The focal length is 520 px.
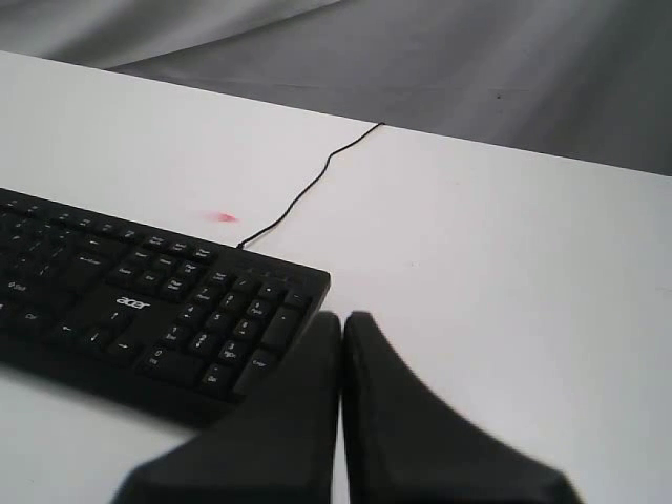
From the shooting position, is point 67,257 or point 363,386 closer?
point 363,386

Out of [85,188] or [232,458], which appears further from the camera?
[85,188]

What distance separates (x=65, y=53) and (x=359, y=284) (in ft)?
4.150

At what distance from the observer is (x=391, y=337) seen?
1.239ft

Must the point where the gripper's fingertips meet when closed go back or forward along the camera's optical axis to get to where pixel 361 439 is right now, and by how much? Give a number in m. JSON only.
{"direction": "back", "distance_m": 0.052}

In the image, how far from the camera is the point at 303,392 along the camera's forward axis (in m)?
0.080

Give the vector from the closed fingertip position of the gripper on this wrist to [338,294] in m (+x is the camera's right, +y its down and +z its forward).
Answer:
(0.001, 0.017, 0.291)

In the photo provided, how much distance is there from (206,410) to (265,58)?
3.639 feet

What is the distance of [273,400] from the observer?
0.078m

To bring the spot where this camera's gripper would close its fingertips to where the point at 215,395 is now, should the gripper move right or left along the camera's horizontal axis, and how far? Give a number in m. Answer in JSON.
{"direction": "left", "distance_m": 0.070}

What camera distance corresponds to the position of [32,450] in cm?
28.2

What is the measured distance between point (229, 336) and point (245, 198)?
0.206 m

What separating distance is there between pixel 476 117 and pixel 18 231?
1.037 meters

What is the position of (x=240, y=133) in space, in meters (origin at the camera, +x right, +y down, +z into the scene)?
(-0.117, -0.120, 0.639)

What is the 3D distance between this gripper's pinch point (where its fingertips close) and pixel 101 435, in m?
0.233

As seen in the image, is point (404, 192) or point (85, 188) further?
point (404, 192)

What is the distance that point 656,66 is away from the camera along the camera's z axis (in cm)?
107.9

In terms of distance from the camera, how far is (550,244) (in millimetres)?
501

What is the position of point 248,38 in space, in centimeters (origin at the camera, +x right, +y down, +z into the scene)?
(-20.9, -46.3, 125.1)

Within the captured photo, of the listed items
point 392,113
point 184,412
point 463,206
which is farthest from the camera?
point 392,113

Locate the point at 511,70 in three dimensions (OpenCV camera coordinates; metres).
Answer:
(0.390, -0.353, 1.152)

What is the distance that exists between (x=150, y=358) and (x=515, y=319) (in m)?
0.269

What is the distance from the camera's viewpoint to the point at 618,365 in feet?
1.237

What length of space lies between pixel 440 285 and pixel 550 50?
0.885 m

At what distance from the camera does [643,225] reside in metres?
0.549

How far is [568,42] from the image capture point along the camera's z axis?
3.600 feet

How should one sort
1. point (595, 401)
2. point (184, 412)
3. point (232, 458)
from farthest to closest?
point (595, 401)
point (184, 412)
point (232, 458)
